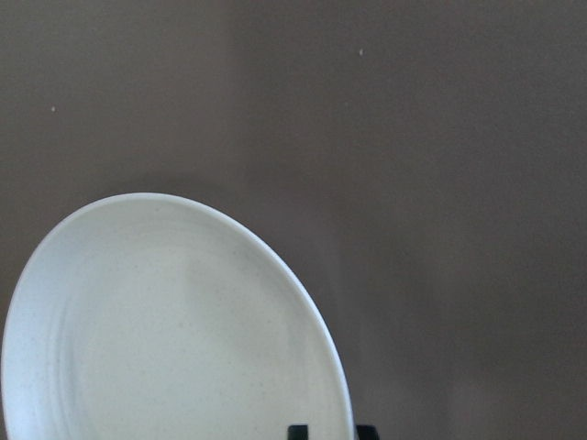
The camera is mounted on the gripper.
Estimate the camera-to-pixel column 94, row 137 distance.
Close to 9.5 inches.
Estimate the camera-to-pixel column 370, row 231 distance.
Close to 7.2 inches.
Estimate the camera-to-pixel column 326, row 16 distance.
Close to 7.3 inches.
